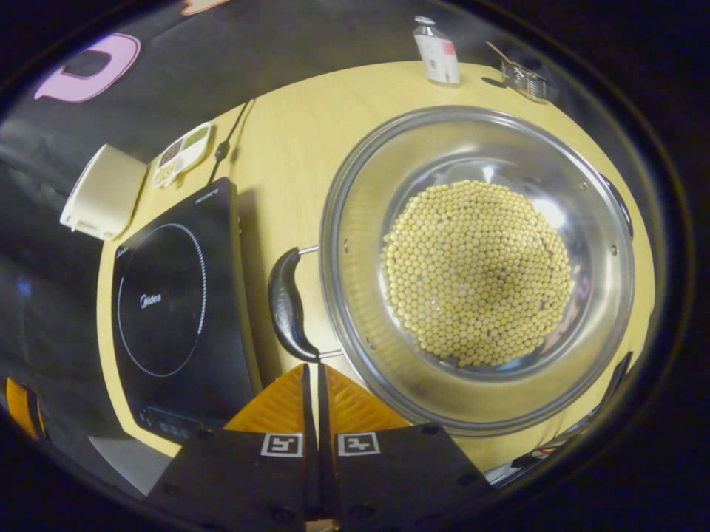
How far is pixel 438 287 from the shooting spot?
0.197 metres

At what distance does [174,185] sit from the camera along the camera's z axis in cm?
33.2

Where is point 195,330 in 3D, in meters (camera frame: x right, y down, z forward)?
(-0.148, 0.071, 0.179)

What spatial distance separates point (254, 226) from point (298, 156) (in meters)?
0.127

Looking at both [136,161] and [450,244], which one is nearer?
[450,244]

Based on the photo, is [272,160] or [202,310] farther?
[272,160]

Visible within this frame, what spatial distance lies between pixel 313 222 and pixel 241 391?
20.4 centimetres

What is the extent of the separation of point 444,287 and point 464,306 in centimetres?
2.6

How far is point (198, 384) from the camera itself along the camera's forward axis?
0.163m

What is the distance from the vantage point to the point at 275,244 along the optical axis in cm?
24.9

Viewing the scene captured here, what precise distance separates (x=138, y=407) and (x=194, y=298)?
23.9 cm

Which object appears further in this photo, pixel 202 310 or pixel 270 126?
pixel 270 126

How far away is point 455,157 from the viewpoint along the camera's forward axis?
20.2 cm

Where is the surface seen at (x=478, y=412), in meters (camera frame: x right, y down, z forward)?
(0.101, 0.119, 0.125)

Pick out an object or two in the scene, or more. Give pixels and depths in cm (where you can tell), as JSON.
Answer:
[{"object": "black induction cooktop", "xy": [167, 303], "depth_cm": 19.2}, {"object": "glass jar", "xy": [526, 77]}, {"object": "small bottle", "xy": [439, 55]}, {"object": "wooden table", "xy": [285, 125], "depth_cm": 31.2}, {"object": "steel pot", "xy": [363, 214], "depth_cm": 18.7}]

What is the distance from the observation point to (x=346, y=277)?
15.8 centimetres

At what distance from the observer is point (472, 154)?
197 millimetres

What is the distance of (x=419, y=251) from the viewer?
209 millimetres
